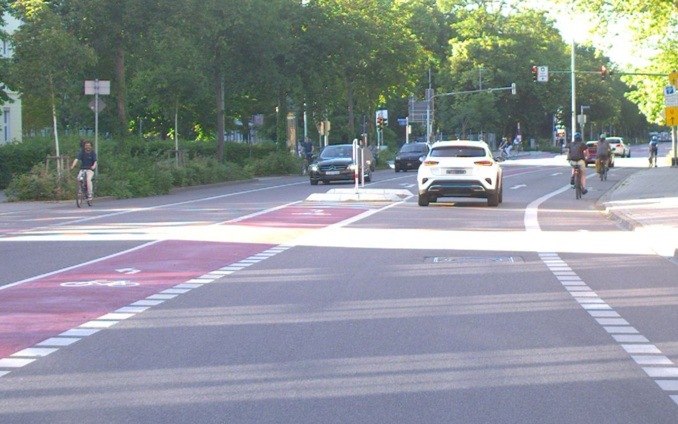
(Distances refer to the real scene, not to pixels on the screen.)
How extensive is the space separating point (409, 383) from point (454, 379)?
1.04 ft

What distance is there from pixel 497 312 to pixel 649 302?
5.94 ft

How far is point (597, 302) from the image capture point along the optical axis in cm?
1834

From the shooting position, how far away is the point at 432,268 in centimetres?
2297

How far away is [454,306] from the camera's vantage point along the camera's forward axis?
17716 mm

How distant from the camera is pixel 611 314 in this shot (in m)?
17.1

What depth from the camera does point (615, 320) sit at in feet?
54.4

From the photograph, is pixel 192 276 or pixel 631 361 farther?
pixel 192 276

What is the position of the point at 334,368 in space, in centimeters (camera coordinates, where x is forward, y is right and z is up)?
(1301, -3, -105)

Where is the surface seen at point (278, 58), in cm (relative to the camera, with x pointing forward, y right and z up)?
(7820, -246, 615)

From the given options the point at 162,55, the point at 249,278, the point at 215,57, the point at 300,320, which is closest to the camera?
the point at 300,320

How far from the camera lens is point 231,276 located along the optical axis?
21.5m

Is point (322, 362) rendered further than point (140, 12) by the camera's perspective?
No

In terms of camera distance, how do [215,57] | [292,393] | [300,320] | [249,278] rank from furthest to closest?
[215,57] → [249,278] → [300,320] → [292,393]

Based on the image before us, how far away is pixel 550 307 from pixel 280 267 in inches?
240

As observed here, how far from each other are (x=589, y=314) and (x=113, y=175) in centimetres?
3420

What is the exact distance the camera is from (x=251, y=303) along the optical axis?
714 inches

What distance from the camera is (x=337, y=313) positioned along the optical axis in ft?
56.1

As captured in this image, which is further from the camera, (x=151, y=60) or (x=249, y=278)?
(x=151, y=60)

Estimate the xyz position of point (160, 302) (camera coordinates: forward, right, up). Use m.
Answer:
(18.14, -1.67, -0.85)

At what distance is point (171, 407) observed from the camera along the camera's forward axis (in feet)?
36.3

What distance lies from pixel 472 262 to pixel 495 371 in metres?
11.5

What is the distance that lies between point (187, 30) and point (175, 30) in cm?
38
